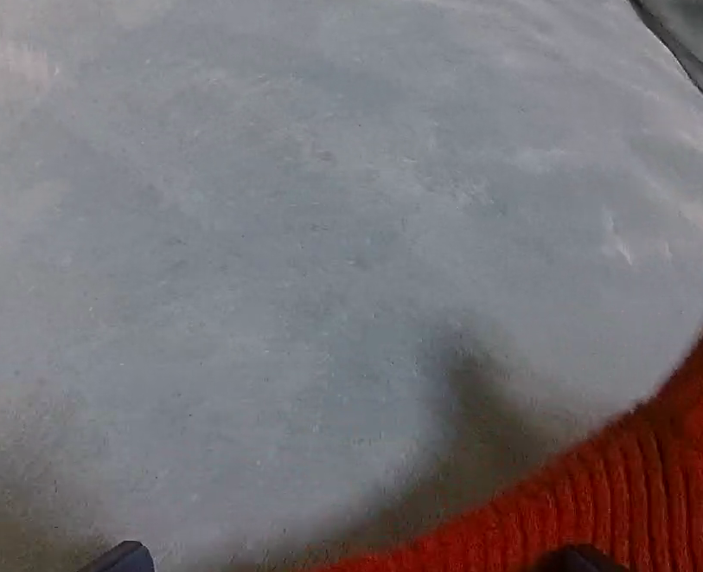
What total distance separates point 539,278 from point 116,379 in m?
0.164

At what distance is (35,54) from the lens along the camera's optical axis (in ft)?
0.630

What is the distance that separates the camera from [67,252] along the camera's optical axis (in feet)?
0.572

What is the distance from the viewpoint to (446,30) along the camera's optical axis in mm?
284

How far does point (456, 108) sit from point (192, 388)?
164mm

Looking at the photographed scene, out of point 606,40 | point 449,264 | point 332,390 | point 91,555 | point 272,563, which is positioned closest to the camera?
point 91,555

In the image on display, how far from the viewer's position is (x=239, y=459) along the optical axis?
17.4 cm

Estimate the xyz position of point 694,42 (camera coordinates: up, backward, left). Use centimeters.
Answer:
(18.8, -39.7, -24.4)

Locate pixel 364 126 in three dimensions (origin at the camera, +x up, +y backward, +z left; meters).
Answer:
(0.061, -0.239, -0.005)

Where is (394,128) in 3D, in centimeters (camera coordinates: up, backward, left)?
(6.2, -24.6, -1.6)

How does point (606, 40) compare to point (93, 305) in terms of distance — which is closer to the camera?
point (93, 305)

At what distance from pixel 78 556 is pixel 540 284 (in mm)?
192

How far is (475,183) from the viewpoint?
25.3 centimetres

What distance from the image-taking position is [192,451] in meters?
0.169

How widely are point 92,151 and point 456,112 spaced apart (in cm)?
14.8

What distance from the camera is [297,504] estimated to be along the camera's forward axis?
0.176 metres

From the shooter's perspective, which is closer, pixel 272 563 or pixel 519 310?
pixel 272 563

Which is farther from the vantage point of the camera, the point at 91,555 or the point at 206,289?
the point at 206,289

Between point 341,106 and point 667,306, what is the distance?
0.581 feet

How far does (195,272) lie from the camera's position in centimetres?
19.0

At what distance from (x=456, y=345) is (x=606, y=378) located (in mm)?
75

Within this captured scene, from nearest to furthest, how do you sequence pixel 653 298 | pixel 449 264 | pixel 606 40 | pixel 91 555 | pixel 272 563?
pixel 91 555
pixel 272 563
pixel 449 264
pixel 653 298
pixel 606 40

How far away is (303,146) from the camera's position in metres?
0.224
